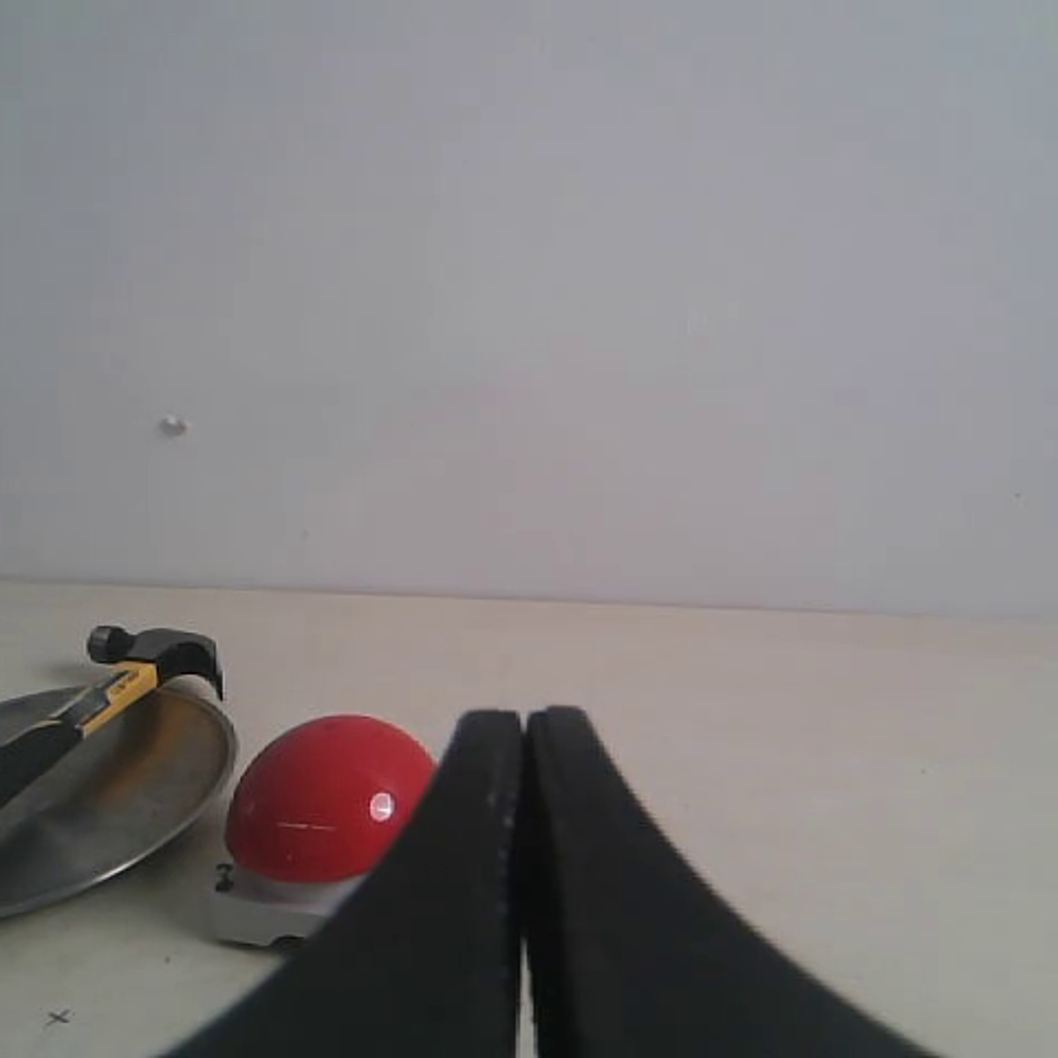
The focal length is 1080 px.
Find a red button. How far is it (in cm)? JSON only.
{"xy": [322, 803], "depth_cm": 42.3}
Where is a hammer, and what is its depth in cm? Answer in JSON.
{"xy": [146, 660], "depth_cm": 61.7}
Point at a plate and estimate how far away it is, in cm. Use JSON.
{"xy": [126, 792], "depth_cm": 54.4}
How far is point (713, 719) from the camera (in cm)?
57.0
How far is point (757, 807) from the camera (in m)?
0.494
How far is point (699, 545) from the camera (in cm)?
69.3
